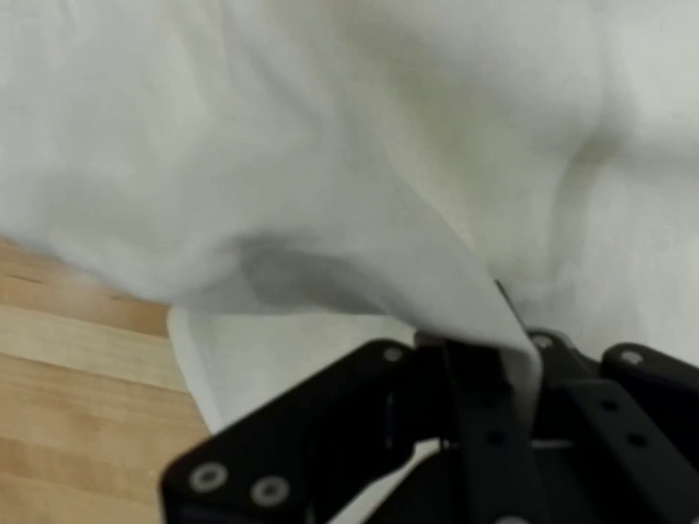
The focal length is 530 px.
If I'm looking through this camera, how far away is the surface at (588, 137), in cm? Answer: Roughly 16.2 cm.
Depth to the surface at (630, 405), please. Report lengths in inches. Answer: Around 3.7 in.
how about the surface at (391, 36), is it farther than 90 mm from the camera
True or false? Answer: True
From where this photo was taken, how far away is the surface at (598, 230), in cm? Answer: Somewhere near 17.1 cm.
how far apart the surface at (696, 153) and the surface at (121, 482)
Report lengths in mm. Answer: Estimated: 276 mm.
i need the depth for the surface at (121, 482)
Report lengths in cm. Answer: Maybe 26.2 cm.
